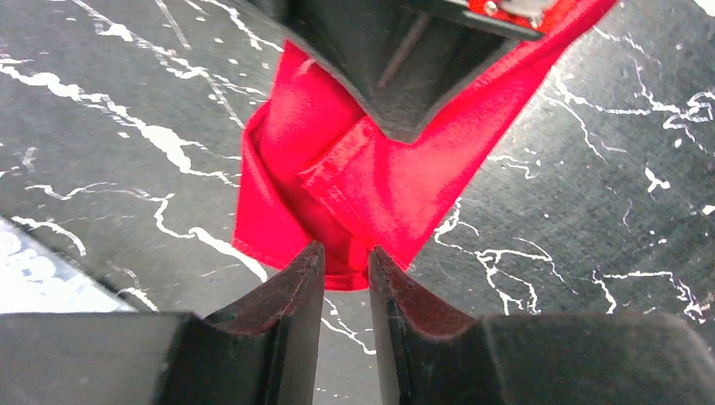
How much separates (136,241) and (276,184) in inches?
3.68

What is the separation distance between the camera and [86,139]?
0.594ft

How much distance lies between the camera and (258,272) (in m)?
0.206

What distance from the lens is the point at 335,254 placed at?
183 mm

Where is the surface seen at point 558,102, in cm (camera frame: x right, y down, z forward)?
(9.7, -4.9, 16.9)

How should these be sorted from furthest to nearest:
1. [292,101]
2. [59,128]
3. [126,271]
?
[126,271], [59,128], [292,101]

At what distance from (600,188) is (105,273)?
0.274 m

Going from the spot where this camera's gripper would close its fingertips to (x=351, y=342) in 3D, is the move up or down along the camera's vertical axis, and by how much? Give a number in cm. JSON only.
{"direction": "down", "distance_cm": 6.6}

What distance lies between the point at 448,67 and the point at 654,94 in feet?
0.402

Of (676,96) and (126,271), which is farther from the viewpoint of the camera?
(126,271)

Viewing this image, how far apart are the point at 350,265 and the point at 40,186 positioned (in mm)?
170

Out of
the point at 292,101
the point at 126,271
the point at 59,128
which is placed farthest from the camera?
the point at 126,271

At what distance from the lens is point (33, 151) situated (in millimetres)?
184

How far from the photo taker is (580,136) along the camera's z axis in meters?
0.175

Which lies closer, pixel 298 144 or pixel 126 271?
pixel 298 144

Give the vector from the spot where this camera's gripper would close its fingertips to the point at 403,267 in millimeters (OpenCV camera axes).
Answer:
(29, 14, 37)

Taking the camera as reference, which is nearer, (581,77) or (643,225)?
(581,77)

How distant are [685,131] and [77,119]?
295 millimetres

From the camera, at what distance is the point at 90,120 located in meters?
0.178

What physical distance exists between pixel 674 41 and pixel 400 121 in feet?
0.428

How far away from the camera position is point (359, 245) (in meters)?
0.180

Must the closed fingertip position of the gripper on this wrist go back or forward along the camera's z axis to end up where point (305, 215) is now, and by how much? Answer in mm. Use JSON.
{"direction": "forward", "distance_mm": 28}

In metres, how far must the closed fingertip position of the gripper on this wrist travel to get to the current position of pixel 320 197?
0.031

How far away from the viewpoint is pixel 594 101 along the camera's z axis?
0.554 ft

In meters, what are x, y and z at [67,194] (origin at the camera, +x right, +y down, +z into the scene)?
(-0.151, -0.006, 0.192)

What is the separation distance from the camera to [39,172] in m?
0.188

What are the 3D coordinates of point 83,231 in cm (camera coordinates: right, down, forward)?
(-14.8, 1.4, 19.9)
